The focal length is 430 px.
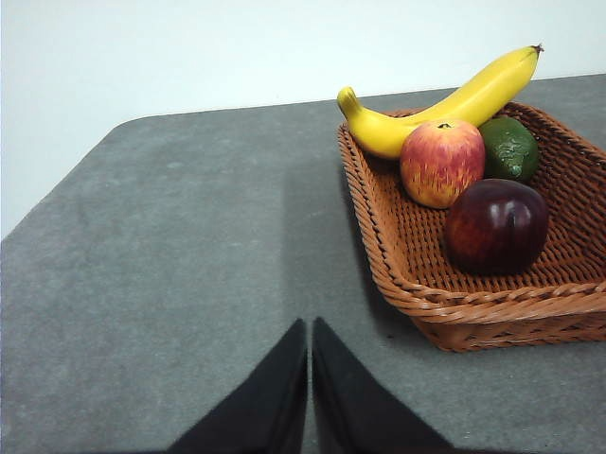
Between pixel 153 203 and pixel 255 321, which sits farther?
pixel 153 203

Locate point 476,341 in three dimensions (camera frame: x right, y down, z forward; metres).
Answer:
(0.094, 0.065, 0.244)

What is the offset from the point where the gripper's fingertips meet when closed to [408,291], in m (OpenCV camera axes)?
(0.049, 0.003, 0.094)

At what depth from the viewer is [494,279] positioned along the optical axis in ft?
0.97

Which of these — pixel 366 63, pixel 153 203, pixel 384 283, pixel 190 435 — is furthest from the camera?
pixel 366 63

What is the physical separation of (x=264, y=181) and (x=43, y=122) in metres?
0.46

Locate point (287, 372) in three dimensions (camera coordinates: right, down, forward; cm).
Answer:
(-0.5, 3.1, 9.1)

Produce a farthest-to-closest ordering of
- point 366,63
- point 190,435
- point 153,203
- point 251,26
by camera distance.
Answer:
point 366,63
point 251,26
point 153,203
point 190,435

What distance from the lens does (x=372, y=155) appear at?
1.357 feet

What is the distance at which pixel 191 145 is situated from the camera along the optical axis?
58.7 centimetres

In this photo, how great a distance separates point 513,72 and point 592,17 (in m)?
0.43

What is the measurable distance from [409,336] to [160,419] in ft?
0.50

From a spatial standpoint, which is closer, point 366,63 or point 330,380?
point 330,380

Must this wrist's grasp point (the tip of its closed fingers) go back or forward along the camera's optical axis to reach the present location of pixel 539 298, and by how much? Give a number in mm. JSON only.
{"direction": "forward", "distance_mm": 84}

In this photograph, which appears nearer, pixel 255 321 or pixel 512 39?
pixel 255 321

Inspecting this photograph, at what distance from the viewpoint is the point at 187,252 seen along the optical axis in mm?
369

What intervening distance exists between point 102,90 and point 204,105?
0.16m

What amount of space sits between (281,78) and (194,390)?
0.56m

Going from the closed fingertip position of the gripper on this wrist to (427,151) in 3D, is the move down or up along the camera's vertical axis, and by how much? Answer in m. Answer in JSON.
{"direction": "up", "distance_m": 0.091}

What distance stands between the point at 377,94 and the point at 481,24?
0.19m

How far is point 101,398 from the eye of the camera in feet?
0.82

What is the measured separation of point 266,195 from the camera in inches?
17.58

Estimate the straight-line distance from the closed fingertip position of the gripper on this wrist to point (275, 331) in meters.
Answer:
0.17

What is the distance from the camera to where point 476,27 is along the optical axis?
2.215 ft

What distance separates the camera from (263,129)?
0.62 m

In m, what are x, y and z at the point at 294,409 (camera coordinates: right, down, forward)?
(-0.004, 0.040, 0.094)

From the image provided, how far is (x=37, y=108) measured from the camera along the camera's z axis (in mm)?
687
